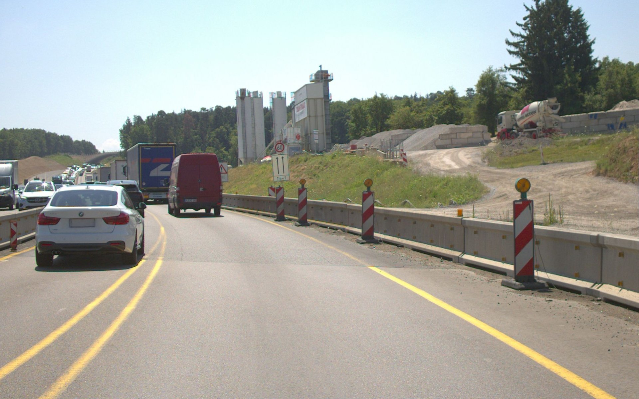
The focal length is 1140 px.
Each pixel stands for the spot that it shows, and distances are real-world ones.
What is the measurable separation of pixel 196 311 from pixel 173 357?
3.67 metres

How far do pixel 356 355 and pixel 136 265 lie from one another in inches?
446

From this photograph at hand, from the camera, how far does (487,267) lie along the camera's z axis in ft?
62.5

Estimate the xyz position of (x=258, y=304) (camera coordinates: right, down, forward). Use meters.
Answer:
(-0.73, 1.35, 14.30)

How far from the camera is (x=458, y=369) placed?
907 cm

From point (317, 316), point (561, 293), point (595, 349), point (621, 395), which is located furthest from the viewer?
point (561, 293)

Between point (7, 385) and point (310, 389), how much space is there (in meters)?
2.37

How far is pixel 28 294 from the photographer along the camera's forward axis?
15817 millimetres

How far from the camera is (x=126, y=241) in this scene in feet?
64.4

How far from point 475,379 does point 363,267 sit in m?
10.8

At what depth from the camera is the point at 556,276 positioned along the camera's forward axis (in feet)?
51.1

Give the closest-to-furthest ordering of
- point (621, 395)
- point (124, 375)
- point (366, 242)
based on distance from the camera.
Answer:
1. point (621, 395)
2. point (124, 375)
3. point (366, 242)

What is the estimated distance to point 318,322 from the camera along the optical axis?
12.4 m

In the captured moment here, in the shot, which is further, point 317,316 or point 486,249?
point 486,249

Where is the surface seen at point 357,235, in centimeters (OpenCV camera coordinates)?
(106, 103, 2979)

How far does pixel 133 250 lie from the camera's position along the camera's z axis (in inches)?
779

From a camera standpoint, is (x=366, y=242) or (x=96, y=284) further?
(x=366, y=242)

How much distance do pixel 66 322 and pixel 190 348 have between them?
2.68m

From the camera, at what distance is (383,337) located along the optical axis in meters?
11.1

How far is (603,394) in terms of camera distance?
8008mm

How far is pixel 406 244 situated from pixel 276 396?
17.6 m

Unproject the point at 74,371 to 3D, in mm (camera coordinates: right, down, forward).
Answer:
(-1967, 1413, 9218)

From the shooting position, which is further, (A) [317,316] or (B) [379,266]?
(B) [379,266]
